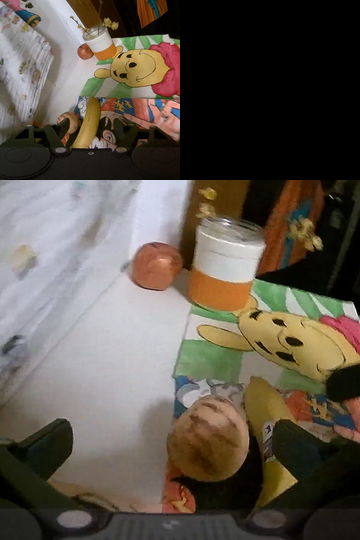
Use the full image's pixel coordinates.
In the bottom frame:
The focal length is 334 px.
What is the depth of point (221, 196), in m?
0.42
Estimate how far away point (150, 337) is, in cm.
33.8
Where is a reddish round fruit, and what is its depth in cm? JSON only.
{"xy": [157, 265], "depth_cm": 40.9}
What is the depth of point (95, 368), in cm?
27.7
